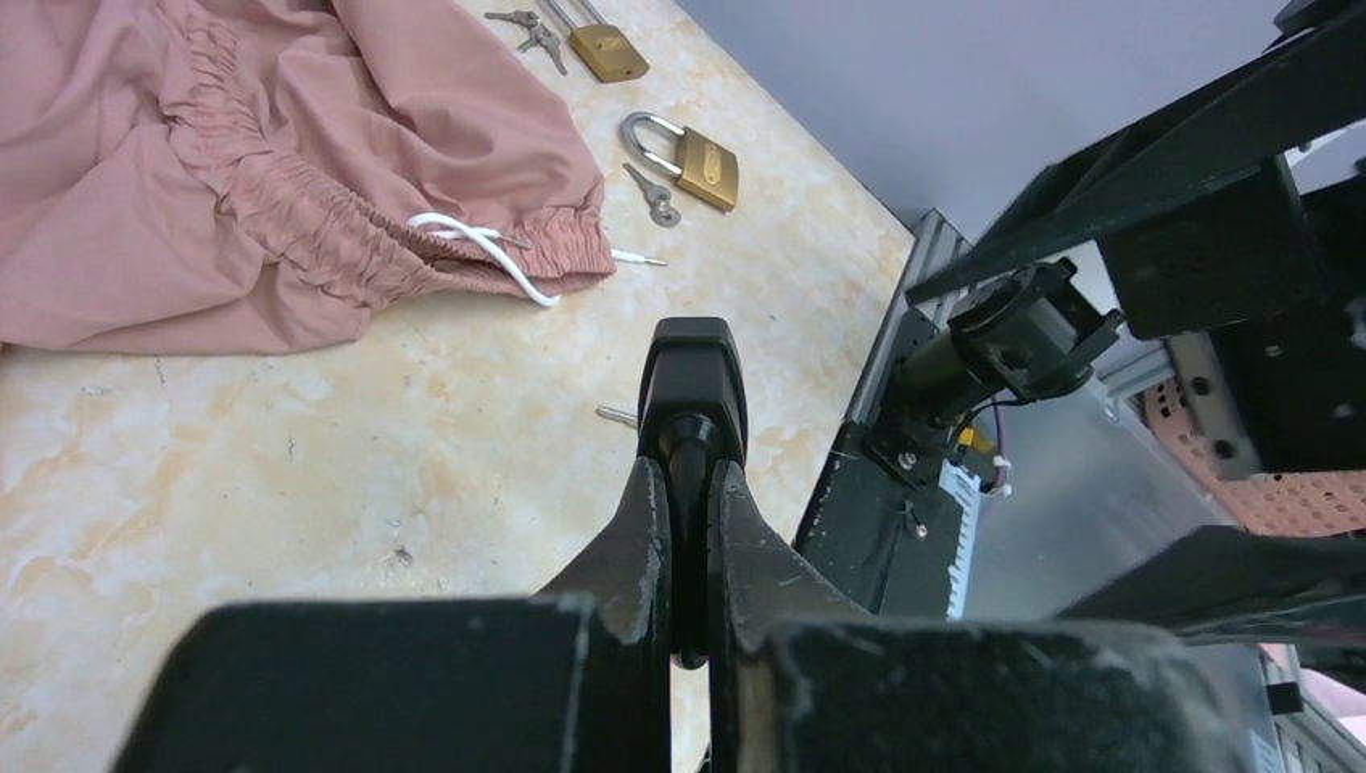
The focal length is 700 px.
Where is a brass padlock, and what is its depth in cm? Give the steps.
Location: (704, 169)
Edge pixels: (622, 122), (737, 188)
Span in the image = sqrt((737 - 622)**2 + (188 - 122)**2) = 133 px
True span ~ 10.2 cm
Distance from the camera = focal length * true span / span in the image = 700 * 10.2 / 133 = 53.7 cm
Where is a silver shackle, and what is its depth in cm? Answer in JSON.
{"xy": [641, 116], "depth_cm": 54.6}
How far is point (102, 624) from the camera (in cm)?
22.8
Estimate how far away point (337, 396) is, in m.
0.309
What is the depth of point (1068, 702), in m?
0.031
